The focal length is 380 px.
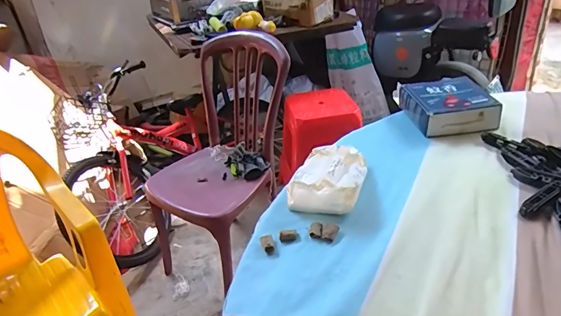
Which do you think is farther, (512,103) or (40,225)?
(40,225)

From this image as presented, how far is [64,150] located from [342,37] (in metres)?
1.61

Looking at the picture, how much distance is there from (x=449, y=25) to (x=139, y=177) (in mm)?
1899

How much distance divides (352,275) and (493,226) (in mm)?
210

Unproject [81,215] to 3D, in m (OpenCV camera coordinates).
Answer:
(-0.507, 0.148, 0.971)

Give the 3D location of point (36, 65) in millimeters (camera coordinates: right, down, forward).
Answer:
(-1486, -565, 2318)

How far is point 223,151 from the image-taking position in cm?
155.3

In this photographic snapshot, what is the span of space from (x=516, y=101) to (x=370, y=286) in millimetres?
598

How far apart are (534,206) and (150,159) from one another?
226.1cm

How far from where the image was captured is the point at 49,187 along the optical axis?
1.09 meters

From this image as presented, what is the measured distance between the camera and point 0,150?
112.6 cm

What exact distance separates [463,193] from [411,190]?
74mm

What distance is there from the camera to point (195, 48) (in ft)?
5.43

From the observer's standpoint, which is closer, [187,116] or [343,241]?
[343,241]

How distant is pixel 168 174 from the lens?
149.4 centimetres

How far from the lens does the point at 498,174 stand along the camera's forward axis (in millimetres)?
602

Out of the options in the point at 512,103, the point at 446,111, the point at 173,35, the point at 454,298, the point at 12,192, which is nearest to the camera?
the point at 454,298

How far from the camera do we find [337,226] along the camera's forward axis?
527 mm

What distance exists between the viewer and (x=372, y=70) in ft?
7.55

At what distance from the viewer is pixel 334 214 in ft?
1.80

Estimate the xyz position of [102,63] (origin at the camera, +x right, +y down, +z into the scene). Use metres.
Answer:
(-1.237, -0.654, 2.647)

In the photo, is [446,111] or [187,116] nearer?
[446,111]

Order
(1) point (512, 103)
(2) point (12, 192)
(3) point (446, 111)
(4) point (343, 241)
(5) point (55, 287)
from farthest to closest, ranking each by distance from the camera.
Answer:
1. (2) point (12, 192)
2. (5) point (55, 287)
3. (1) point (512, 103)
4. (3) point (446, 111)
5. (4) point (343, 241)
